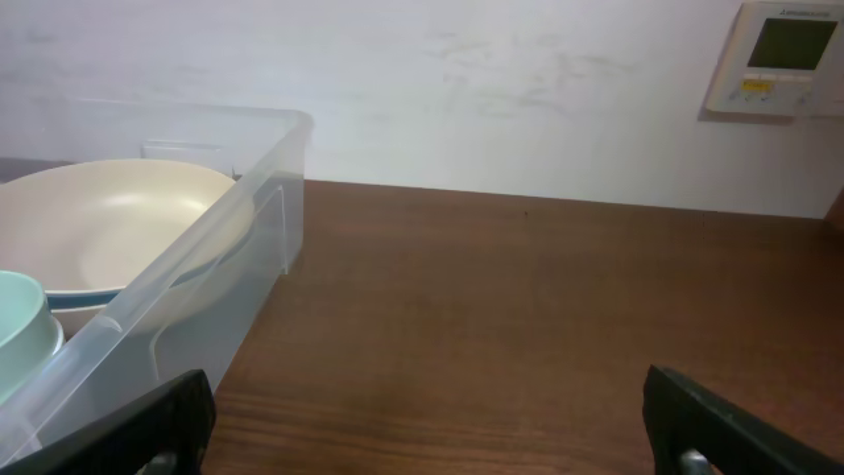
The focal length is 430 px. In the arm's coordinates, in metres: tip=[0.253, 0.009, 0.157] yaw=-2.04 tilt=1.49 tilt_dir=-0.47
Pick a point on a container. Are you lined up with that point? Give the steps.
Container: pixel (136, 347)
Going straight down, the gripper lands: below the image
Offset right in the image ≈ -0.117 m
Offset up in the image ≈ 0.066 m
Image right, in the arm's axes = (cos(yaw), sin(yaw)) = (cos(-2.04), sin(-2.04)) = (-0.452, -0.892)
Image up, in the arm's axes = (-sin(yaw), cos(yaw)) = (0.892, -0.452)
Move = offset right · image right + offset up · image up = -0.117 · (-0.452, -0.892) + 0.066 · (0.892, -0.452) = (0.112, 0.075) m
Target = tip + move = (0.253, 0.009) + (0.112, 0.075) = (0.365, 0.084) m
Length of the move = √(0.112² + 0.075²) = 0.135 m
Lined up (within 0.02 m)? 0.135 ≥ 0.02, so no
